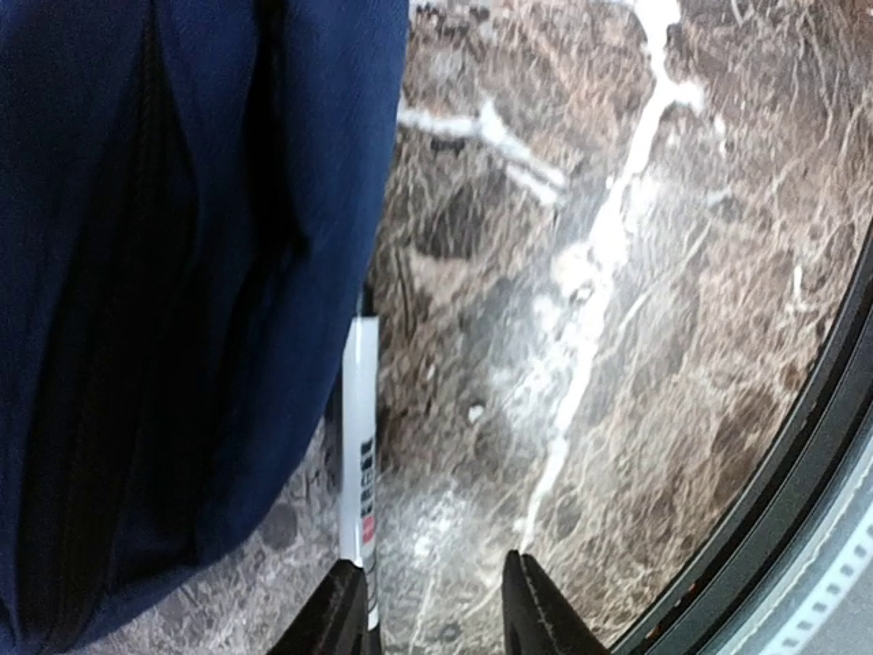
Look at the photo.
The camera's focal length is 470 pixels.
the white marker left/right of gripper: left
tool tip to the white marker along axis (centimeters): 3.4
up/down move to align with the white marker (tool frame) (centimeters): up by 2.4
